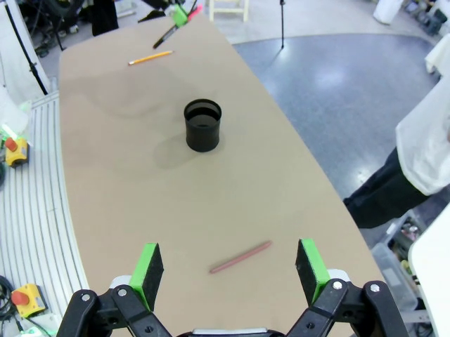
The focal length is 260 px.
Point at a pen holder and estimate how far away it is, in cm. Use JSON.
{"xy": [202, 112], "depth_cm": 56.9}
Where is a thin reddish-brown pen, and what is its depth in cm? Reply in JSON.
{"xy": [263, 246], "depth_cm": 51.1}
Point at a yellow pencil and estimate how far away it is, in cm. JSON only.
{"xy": [164, 53], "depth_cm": 75.9}
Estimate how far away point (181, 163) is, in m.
0.588
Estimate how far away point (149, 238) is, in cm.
50.3
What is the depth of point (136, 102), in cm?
66.3
